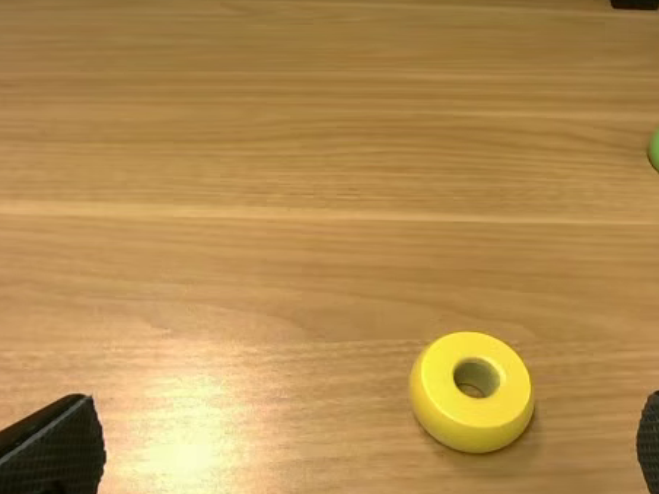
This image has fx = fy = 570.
1. Which one is closer to the lens, the point at (473, 161) or the point at (268, 22), in this image?
A: the point at (268, 22)
B: the point at (473, 161)
B
2. Does the point at (107, 63) fall at a range of less than 20 cm from the camera?
A: No
B: Yes
A
3. The point at (583, 268) — depth?
A: 28 cm
B: 56 cm
A
4. Is the point at (632, 427) nearer to the point the photo was taken from than the point at (315, 149)?
A: No
B: Yes
B
5. How far is the point at (592, 490) from me, looking through this camera?
A: 13 cm
B: 21 cm
B
6. If I drew a straight line from the point at (268, 22) to the point at (592, 490), how long would it be?
A: 23 cm
B: 13 cm
C: 42 cm
C
